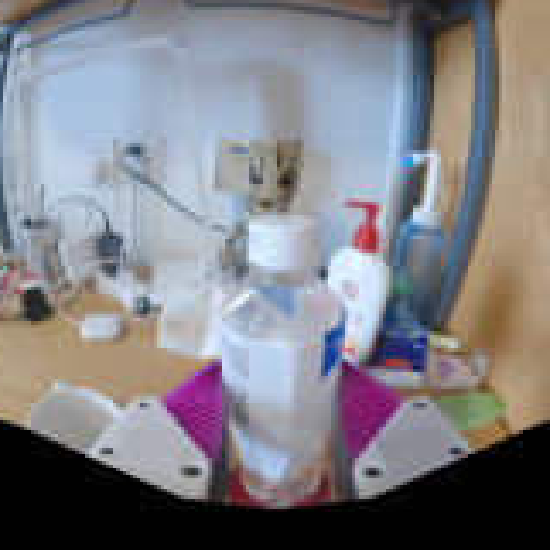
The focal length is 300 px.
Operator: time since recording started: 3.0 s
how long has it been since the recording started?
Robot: it's been 3.0 s since the recording started.
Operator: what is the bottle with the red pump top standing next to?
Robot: it's next to a bluish see-through bottle with a bent white nozzle.
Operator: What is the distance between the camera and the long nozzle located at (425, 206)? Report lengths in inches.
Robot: 14.9 inches or so.
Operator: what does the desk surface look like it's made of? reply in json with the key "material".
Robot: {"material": "wood"}
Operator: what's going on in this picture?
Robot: a gripper with purple ribbed fingers is around a clear bottle with a white cap, with a cluttered wooden desk and a pale wall behind it.
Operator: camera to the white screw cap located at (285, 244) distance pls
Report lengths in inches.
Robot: 3.7 inches from the camera.
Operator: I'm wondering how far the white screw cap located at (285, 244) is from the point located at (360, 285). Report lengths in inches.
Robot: Estimated: 10.1 inches.
